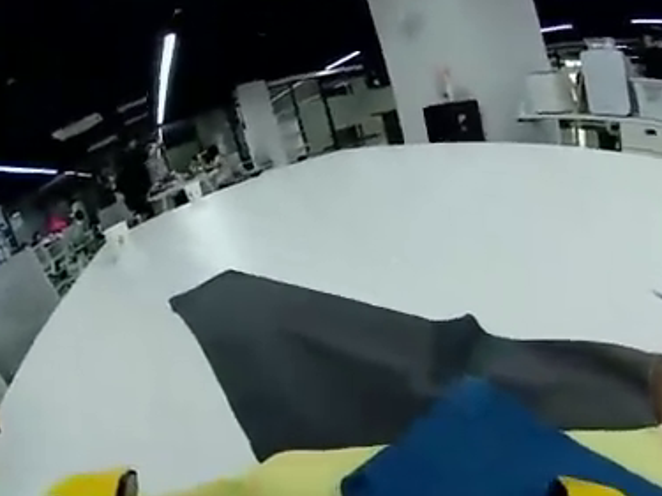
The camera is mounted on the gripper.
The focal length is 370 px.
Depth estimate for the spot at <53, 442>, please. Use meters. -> 0.204 m
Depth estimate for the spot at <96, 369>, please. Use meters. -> 0.303 m
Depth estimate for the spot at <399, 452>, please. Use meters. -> 0.132 m
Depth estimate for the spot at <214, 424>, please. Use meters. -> 0.192 m
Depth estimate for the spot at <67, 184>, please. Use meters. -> 4.822 m
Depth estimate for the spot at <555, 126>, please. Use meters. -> 2.323 m
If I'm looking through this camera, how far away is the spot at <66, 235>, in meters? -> 4.650 m
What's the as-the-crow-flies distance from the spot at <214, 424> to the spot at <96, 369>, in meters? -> 0.200 m
